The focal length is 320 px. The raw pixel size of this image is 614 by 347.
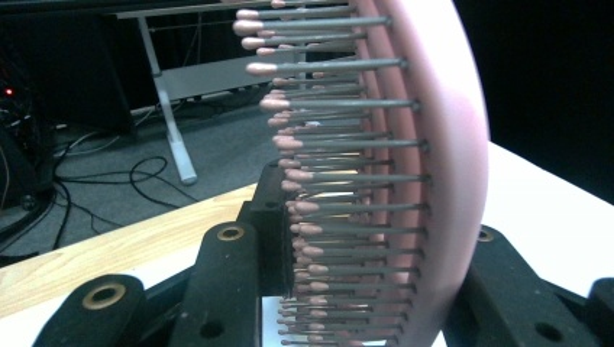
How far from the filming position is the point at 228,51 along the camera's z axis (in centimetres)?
170.9

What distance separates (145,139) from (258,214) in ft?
6.106

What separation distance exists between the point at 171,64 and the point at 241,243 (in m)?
1.775

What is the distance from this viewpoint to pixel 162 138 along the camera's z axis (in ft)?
5.671

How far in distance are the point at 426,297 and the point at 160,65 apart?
5.860 ft

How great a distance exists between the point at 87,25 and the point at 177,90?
43.7 cm

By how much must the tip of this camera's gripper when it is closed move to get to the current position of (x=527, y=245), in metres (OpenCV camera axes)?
(0.265, 0.081, 0.275)

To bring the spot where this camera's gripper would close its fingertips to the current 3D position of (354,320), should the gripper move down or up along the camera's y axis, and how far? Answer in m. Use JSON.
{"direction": "down", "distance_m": 0.029}

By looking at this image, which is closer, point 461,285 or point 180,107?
point 461,285

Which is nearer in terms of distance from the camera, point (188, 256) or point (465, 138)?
point (465, 138)

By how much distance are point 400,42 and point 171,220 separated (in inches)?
17.63

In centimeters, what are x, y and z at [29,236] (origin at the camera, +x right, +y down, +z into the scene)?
(-103.8, 23.3, 116.8)

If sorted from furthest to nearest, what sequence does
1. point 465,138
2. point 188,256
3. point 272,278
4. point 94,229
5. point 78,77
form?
point 78,77 > point 94,229 > point 188,256 > point 272,278 > point 465,138

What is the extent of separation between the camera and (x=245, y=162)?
156.9cm

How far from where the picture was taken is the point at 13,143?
44.33 inches

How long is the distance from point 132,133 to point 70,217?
45.5 cm

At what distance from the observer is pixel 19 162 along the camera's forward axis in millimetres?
1163

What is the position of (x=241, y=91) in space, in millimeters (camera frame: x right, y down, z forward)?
(-465, -581, 2213)

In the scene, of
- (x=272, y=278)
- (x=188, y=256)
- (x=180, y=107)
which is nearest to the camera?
(x=272, y=278)

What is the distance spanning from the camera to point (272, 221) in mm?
83

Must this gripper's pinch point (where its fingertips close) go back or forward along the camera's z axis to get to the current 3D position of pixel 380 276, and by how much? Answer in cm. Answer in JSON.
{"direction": "back", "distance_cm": 4.3}

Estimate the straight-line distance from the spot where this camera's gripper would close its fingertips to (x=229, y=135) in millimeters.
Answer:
1732

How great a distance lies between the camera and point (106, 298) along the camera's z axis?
5.8 cm

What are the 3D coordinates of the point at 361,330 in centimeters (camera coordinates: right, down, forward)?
(1.4, 4.0, 7.9)

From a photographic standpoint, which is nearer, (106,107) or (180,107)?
(106,107)

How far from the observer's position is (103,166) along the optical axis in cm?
151.7

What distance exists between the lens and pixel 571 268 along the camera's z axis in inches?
14.23
